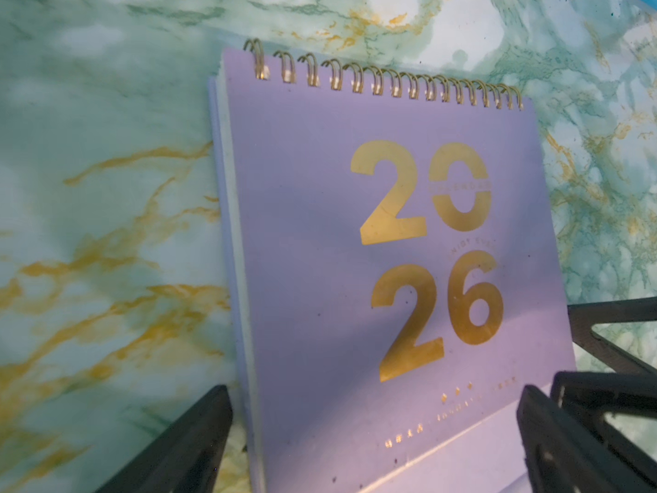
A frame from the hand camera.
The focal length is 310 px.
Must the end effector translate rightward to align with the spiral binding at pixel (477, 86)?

yes

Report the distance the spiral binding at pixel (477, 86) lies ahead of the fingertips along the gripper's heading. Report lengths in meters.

I'd say 0.106 m.

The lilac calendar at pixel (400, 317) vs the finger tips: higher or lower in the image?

The lilac calendar at pixel (400, 317) is higher in the image.

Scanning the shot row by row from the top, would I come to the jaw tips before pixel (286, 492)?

Yes.

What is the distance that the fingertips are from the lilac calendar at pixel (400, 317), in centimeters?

It measures 3.2 cm.

